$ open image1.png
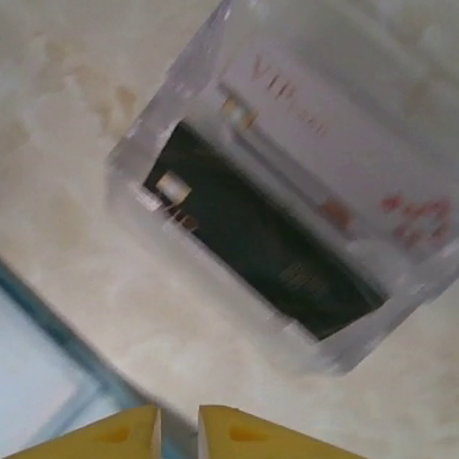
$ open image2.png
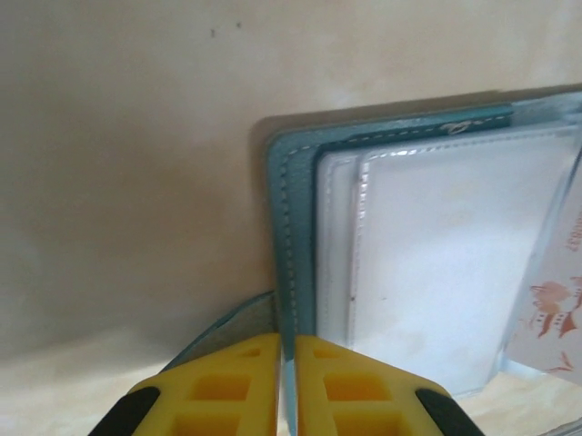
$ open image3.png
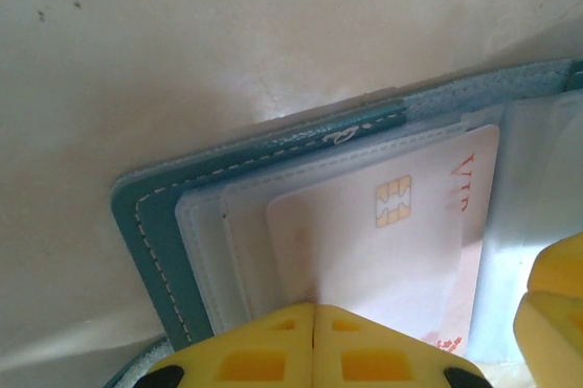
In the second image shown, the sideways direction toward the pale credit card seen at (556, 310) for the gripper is right.
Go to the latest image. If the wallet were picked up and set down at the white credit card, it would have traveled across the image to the right.
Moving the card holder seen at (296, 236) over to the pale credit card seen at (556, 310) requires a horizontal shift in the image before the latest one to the right.
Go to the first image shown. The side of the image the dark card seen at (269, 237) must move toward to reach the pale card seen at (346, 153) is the right.
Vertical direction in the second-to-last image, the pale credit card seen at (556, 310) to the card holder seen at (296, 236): up.
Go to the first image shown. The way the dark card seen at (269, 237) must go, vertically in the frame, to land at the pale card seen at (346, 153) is up.
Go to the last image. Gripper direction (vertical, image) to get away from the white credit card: down.
